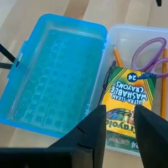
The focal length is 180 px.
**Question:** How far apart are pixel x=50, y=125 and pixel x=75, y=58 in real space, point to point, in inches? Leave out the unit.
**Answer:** 5.2

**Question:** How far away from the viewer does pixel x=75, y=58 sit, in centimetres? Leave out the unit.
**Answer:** 34.6

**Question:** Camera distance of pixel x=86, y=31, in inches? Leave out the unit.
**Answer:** 14.2

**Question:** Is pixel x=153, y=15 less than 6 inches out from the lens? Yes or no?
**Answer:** no

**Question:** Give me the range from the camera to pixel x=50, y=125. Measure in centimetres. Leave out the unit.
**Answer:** 30.0

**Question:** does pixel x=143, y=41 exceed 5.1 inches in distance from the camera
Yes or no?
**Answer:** yes

